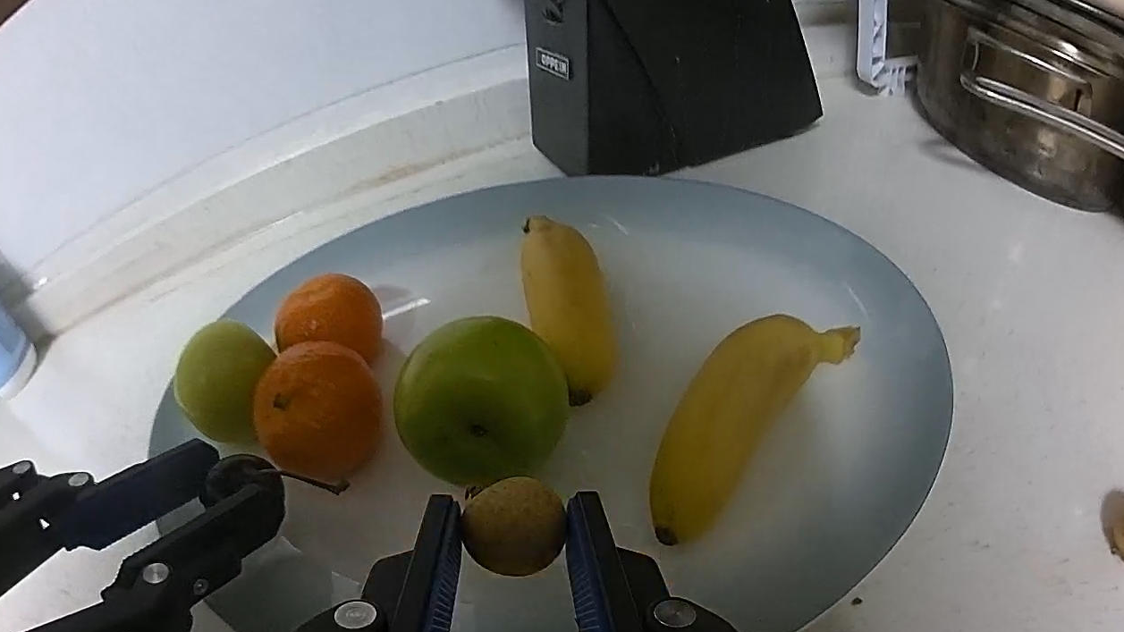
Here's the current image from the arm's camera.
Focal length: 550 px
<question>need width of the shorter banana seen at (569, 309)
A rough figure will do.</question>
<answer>30 millimeters</answer>
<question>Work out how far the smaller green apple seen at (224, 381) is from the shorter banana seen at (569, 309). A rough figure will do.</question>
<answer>128 millimeters</answer>
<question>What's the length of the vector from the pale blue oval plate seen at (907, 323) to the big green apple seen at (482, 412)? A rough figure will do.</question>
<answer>148 millimeters</answer>
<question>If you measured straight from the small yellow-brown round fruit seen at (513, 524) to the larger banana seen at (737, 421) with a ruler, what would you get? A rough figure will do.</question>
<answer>74 millimeters</answer>
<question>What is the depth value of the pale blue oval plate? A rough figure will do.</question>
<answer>156 millimeters</answer>
